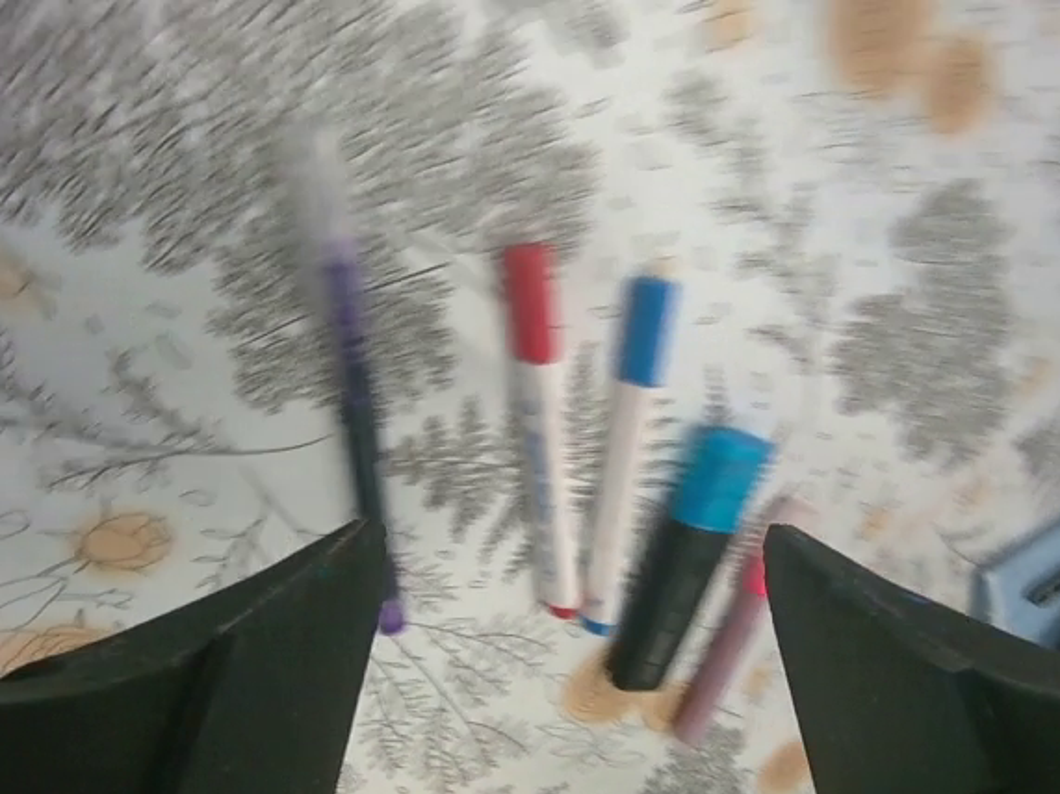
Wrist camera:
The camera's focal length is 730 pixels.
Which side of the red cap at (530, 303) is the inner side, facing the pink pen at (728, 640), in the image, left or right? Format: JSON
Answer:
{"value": "right"}
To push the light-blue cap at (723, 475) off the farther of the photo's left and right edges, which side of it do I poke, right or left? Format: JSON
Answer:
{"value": "right"}
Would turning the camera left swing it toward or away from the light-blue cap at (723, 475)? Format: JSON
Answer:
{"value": "away from"}
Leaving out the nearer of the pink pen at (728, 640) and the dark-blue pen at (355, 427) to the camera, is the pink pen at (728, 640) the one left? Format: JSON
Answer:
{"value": "yes"}
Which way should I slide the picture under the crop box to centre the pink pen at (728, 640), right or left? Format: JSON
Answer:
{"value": "left"}
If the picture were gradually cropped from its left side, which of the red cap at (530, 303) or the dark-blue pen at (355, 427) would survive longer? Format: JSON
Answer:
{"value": "the red cap"}
